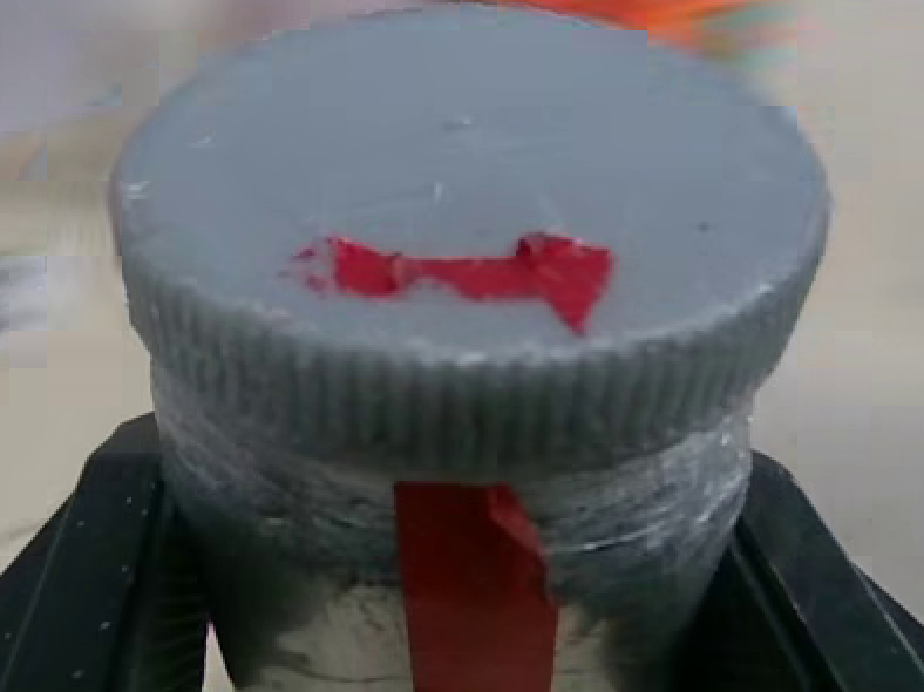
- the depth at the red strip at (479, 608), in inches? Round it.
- approx. 2 inches
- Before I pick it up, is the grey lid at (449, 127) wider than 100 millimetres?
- no
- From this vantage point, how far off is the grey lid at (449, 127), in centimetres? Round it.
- approx. 7 centimetres
